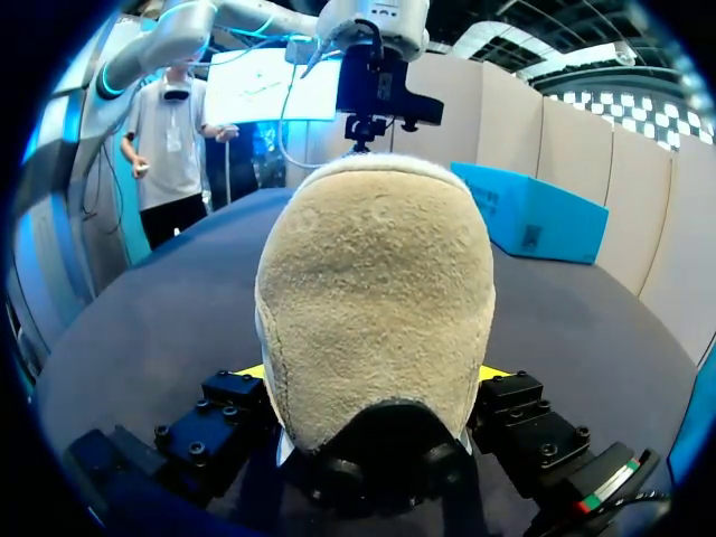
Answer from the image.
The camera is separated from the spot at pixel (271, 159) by 1825 millimetres.
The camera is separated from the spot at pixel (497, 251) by 370 millimetres.
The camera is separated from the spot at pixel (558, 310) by 218 millimetres.
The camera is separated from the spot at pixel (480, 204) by 458 millimetres.
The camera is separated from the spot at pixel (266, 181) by 1895 millimetres.
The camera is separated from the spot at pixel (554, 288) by 266 millimetres.
